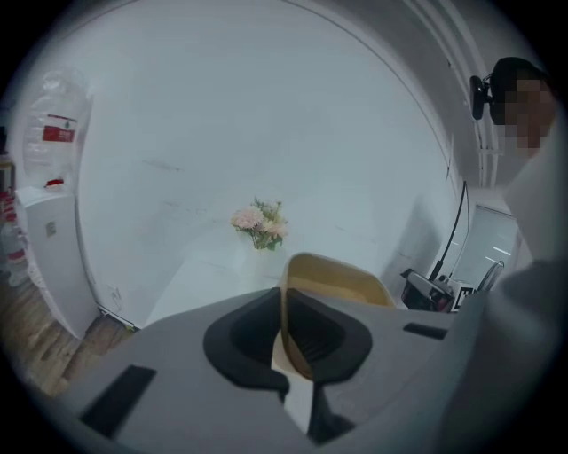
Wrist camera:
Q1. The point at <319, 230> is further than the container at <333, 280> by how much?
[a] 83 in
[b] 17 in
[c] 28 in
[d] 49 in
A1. [b] 17 in

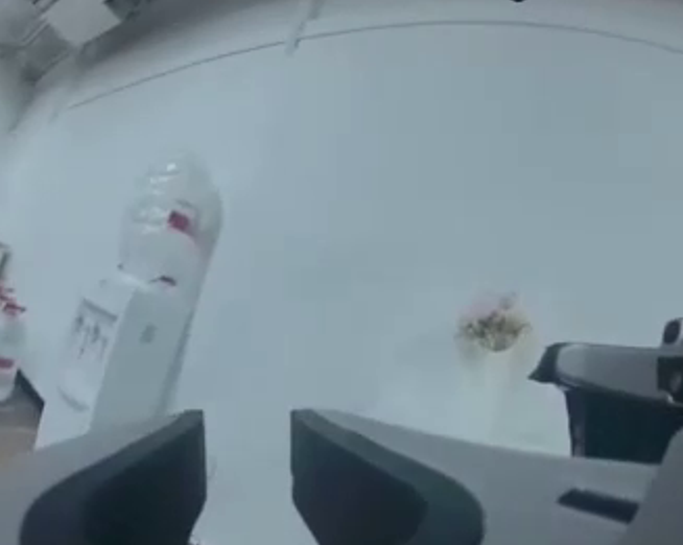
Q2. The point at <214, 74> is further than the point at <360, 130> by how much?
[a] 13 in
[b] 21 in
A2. [a] 13 in

